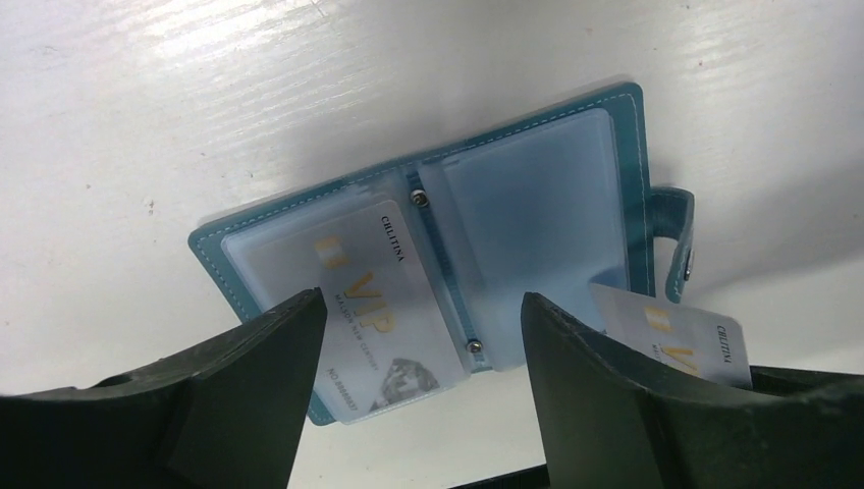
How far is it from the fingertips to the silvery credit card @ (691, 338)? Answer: About 93 mm.
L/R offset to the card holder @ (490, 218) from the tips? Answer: Right by 22 mm.
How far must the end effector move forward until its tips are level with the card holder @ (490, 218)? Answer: About 21 mm.
